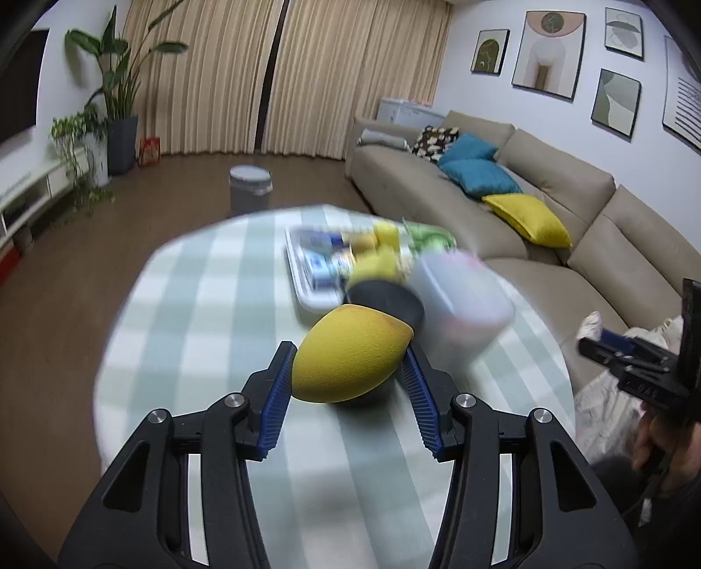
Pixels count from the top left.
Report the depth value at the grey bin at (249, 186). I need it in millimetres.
1150

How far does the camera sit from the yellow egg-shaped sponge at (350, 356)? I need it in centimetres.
9.9

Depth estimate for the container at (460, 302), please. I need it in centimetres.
21.5

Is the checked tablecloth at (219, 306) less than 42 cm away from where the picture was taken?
yes

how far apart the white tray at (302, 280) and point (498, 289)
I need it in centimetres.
23.3

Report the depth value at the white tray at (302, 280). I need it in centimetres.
34.2

